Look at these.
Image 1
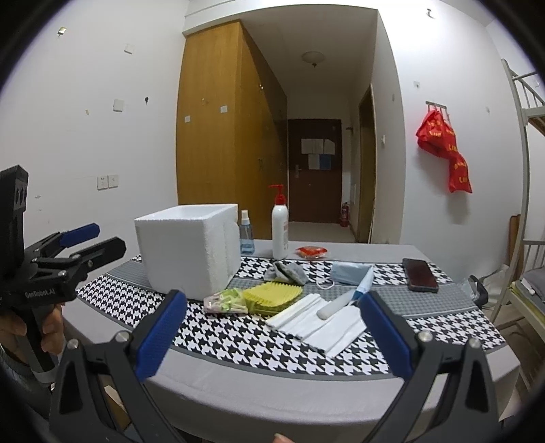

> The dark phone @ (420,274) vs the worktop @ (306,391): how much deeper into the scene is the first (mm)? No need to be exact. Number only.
217
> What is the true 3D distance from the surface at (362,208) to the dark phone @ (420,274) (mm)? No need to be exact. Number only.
2576
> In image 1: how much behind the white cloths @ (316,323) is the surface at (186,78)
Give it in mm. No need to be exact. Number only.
1108
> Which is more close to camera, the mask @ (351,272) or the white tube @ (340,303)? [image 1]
white tube
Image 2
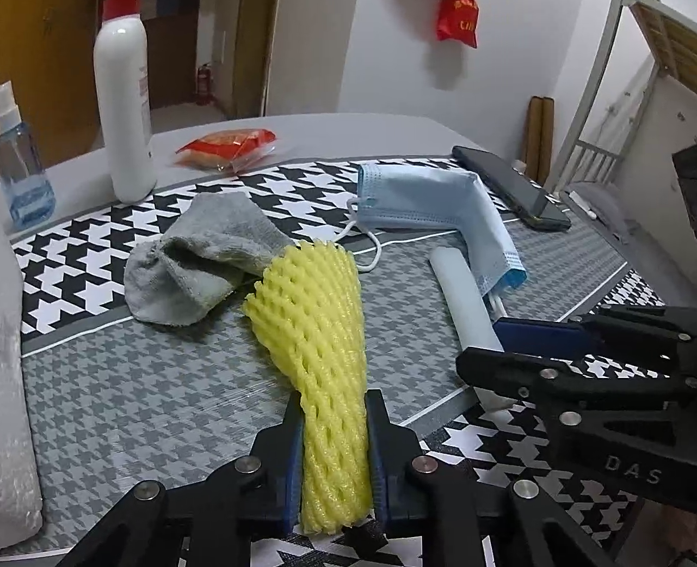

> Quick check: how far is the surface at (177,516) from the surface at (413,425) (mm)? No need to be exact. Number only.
102
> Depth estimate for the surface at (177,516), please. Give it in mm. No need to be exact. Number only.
55
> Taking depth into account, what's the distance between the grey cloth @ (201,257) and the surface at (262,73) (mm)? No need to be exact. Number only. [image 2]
2689
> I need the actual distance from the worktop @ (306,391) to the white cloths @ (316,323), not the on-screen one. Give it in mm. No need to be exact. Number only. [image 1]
130
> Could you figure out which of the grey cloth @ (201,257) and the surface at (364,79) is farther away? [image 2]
surface at (364,79)
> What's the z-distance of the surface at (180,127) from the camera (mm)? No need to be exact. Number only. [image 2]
2330
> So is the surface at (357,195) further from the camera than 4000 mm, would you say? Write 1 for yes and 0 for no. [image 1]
0
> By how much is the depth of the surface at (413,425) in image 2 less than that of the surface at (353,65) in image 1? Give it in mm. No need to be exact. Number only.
1875
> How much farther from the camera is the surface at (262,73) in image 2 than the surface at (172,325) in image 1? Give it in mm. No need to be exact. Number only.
2099
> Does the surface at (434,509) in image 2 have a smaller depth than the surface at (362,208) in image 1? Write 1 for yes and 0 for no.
1
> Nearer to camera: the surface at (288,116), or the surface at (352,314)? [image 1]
surface at (352,314)
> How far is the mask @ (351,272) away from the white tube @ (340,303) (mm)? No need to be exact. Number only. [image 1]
93
